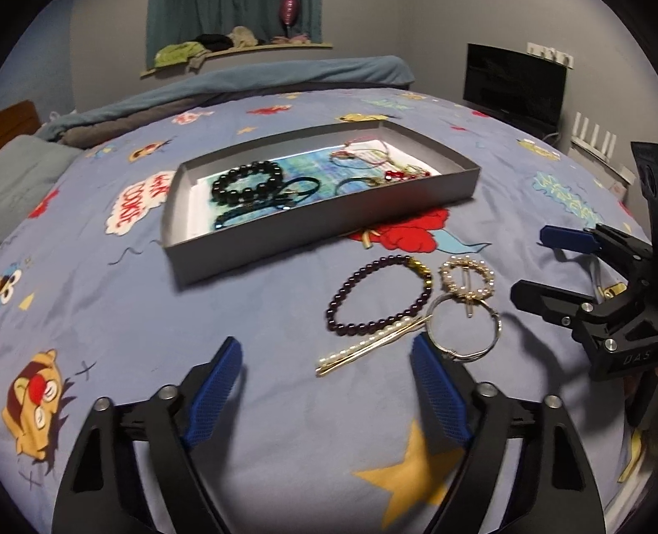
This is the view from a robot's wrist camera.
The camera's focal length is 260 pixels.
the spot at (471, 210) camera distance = 222 mm
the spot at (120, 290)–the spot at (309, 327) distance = 161 mm
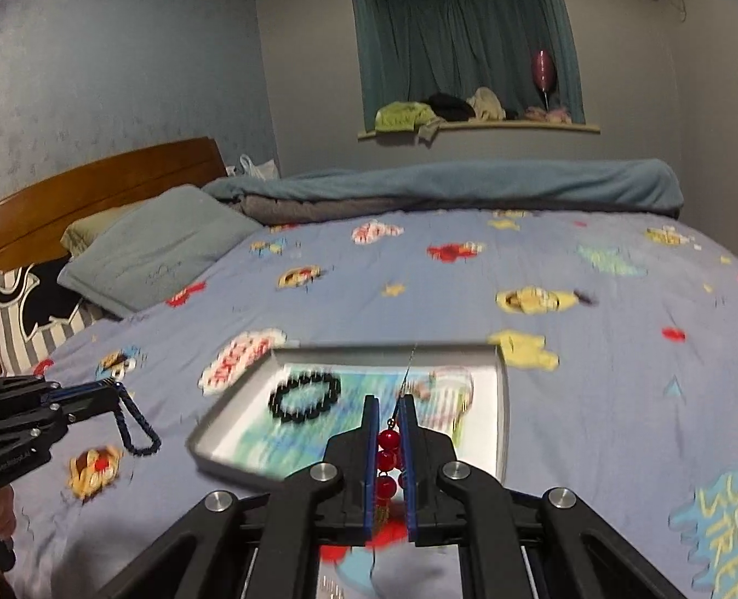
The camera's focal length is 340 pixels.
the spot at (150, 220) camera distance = 956 mm
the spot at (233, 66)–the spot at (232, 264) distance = 1801 mm
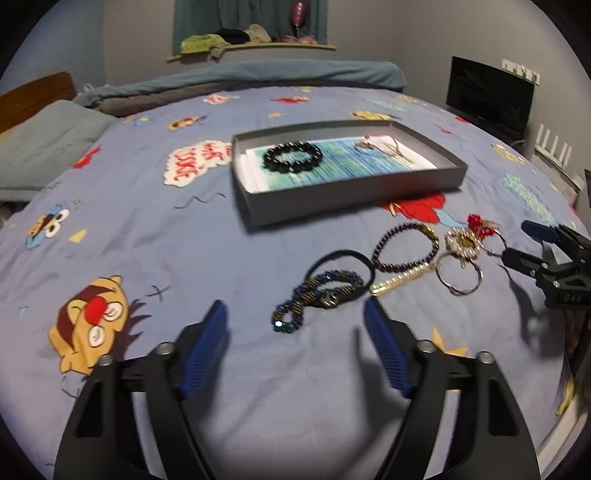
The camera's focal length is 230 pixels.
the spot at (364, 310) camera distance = 112 mm
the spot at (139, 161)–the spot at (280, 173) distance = 285 mm
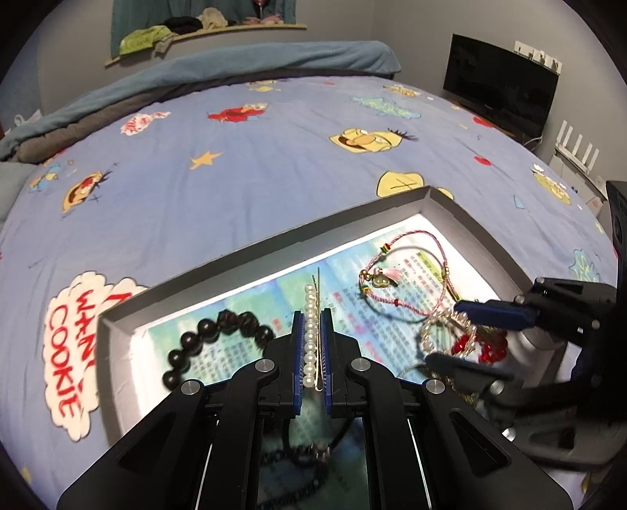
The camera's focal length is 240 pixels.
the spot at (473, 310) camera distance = 132 mm
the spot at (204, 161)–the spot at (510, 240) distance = 402 mm
